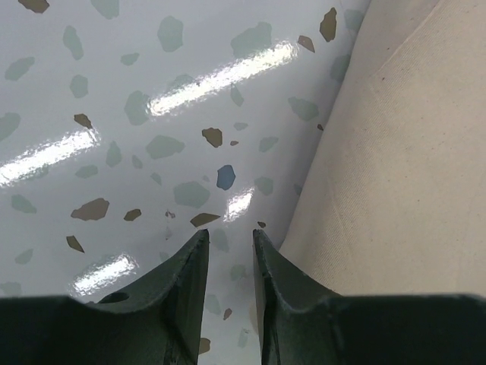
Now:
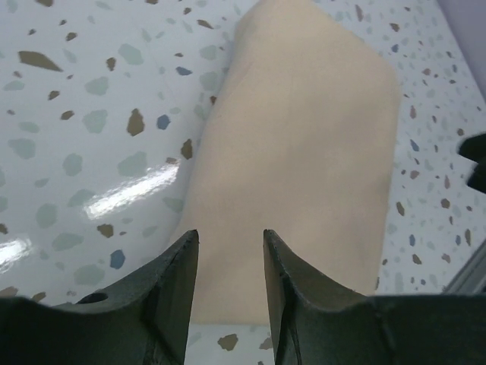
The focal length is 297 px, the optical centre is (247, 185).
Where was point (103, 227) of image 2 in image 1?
[209, 132]
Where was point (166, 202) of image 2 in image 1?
[293, 106]
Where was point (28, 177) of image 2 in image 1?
[112, 49]
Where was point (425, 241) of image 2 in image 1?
out of view
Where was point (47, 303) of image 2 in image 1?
[143, 222]
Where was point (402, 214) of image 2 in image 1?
out of view
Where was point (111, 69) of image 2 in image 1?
out of view
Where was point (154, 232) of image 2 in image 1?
[274, 145]
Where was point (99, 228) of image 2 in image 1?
[204, 133]
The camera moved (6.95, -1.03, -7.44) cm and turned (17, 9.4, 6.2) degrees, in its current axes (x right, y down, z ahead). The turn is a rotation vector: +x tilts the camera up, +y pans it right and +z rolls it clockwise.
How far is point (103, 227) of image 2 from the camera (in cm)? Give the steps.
Same point in image 1: (209, 132)
Lens distortion: small
Without the rotation = (209, 132) rotated by (-17, -9.4, -6.2) degrees = (157, 228)
Disparity in x = 157 − 103 = 54 px
Pixels from centre = 157 − 247 = -90 px
Depth = (focal length × move right − pixels from centre × move ahead) ÷ disparity = (297 × 6.95 − (-90) × (-7.44)) ÷ 54 = (2064.15 − 669.6) ÷ 54 = 1394.55 ÷ 54 = 25.8 cm
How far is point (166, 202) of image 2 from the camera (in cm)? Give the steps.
Same point in image 1: (293, 106)
Lens distortion: small
Without the rotation = (293, 106) rotated by (-17, -9.4, -6.2) degrees = (239, 195)
Disparity in x = 239 − 166 = 73 px
Pixels from centre = 239 − 247 = -8 px
Depth = (focal length × move right − pixels from centre × move ahead) ÷ disparity = (297 × 6.95 − (-8) × (-7.44)) ÷ 73 = (2064.15 − 59.52) ÷ 73 = 2004.63 ÷ 73 = 27.5 cm
